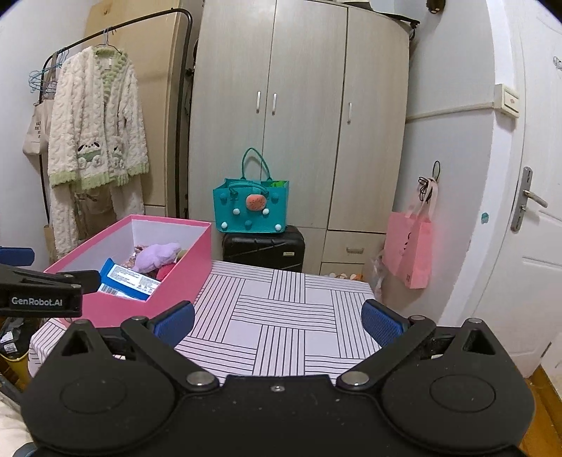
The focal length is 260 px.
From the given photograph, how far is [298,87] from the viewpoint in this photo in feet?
3.411

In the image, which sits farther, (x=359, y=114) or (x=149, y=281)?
(x=359, y=114)

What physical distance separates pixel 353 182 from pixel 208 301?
1003 millimetres

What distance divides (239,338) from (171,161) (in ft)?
3.939

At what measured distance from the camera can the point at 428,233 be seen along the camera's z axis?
85.4 cm

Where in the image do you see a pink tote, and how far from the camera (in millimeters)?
[409, 246], 948 millimeters

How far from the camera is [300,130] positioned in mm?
1122

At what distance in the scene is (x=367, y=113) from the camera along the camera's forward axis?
3.582 feet

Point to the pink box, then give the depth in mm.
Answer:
[183, 274], 380 mm

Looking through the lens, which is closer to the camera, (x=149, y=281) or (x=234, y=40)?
(x=149, y=281)

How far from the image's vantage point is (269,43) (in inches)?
37.27

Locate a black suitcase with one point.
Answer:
[263, 248]

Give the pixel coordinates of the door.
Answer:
(531,211)

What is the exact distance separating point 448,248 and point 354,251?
632 millimetres

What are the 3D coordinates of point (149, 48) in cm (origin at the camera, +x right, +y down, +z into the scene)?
(-68.4, -104.7, 98.3)

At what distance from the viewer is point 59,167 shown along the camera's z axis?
2.291ft

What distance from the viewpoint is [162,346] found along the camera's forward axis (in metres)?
0.068

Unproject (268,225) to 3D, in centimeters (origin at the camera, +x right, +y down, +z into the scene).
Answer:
(-3.4, -7.8, 110.0)

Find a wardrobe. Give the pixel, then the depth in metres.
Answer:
(299, 123), 1.108 metres

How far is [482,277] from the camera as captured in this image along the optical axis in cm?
68.6

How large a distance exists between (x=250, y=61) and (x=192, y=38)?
1.784 feet

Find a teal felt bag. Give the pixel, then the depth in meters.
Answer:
(251, 207), 1.029 meters

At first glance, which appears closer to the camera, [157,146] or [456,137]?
[456,137]
